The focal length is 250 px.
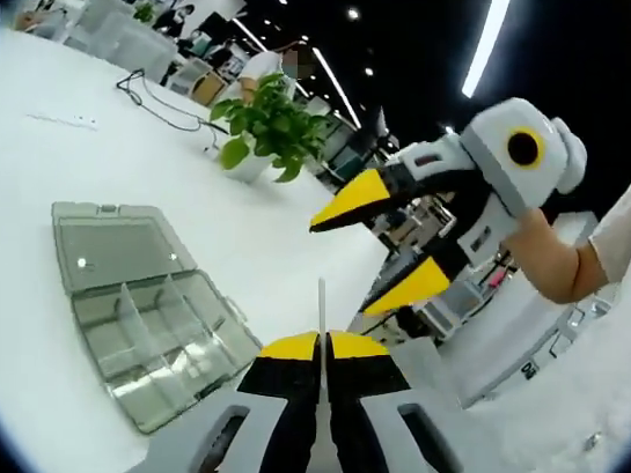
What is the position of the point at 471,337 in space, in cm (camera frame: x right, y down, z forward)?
(150.8, 100.6, 187.5)

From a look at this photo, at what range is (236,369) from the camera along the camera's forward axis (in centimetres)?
18.9

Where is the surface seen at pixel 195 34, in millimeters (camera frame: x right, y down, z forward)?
(-1900, -3084, 2428)

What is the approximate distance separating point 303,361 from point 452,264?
95 mm

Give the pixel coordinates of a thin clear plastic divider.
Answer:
(322,309)

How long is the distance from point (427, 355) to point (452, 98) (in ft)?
13.305

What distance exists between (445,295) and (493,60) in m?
2.643

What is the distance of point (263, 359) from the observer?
0.083 metres

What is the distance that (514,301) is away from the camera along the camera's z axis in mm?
1668

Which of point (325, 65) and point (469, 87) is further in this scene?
point (325, 65)

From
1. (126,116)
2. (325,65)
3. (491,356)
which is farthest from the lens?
(325,65)

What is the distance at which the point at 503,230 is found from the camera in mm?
132

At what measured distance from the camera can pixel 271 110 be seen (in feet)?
1.906

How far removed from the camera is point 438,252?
0.402 ft

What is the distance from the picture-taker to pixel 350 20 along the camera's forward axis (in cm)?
273.8

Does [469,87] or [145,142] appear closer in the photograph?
[145,142]

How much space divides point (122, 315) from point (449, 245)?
264mm

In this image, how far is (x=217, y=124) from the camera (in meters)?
0.945
